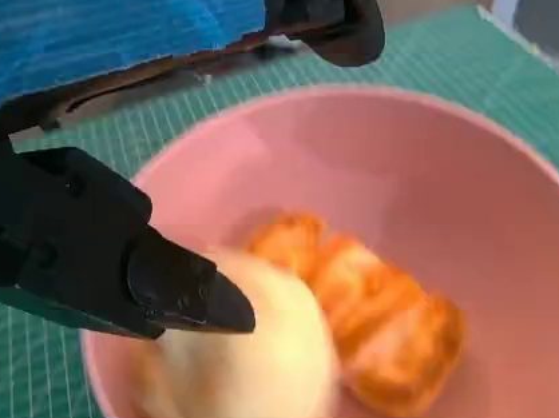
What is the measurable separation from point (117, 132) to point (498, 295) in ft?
0.97

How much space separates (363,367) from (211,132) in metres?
0.13

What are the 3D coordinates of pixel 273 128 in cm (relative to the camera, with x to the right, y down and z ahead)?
(-0.3, -4.1, 26.6)

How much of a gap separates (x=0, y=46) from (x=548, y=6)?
1.31 m

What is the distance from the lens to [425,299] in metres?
0.22

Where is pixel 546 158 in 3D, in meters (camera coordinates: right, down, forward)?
(0.179, -0.034, 0.349)

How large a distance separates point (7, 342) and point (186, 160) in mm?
155

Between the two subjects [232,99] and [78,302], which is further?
[232,99]

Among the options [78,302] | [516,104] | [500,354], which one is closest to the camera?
[78,302]

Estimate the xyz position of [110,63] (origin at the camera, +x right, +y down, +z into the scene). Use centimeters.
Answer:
(-2.0, -1.7, 6.1)

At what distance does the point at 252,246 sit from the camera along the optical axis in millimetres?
250

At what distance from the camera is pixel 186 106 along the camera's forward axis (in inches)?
16.44

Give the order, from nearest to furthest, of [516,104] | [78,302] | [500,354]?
[78,302] < [500,354] < [516,104]

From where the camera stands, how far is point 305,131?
0.886ft

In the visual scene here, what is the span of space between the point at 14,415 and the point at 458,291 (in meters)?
0.23

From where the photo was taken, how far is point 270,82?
427 millimetres

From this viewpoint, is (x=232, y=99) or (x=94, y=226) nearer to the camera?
(x=94, y=226)

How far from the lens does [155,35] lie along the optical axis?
0.07 metres

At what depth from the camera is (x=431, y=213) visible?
0.880 feet

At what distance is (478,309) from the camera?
245mm

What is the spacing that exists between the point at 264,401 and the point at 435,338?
0.279ft

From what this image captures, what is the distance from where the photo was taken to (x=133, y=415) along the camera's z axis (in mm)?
174
